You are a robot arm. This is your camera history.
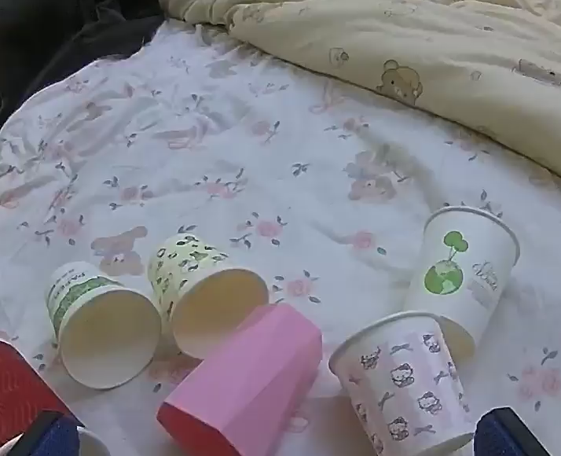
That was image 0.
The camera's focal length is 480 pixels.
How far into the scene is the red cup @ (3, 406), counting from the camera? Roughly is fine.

0.22m

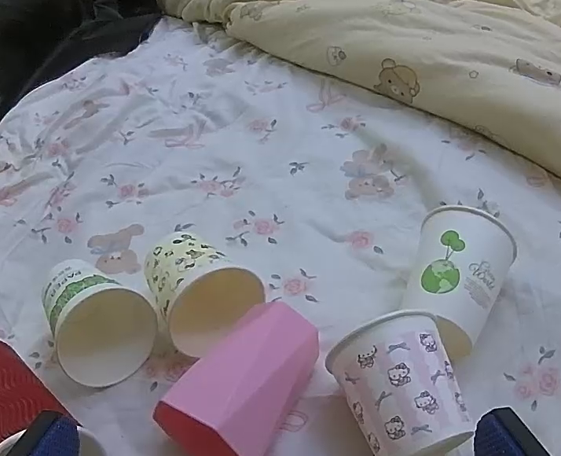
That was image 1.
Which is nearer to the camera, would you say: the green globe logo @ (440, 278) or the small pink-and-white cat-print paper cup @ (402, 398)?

The small pink-and-white cat-print paper cup

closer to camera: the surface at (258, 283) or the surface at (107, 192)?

The surface at (258, 283)

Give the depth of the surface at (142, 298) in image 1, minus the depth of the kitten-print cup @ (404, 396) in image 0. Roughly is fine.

0.08m

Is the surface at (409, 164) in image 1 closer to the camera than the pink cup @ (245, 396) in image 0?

No

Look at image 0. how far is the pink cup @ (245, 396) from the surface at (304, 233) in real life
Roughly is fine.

0.19m

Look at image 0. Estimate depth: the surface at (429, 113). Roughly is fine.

0.50m

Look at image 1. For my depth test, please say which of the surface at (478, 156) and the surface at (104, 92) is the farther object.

The surface at (104, 92)

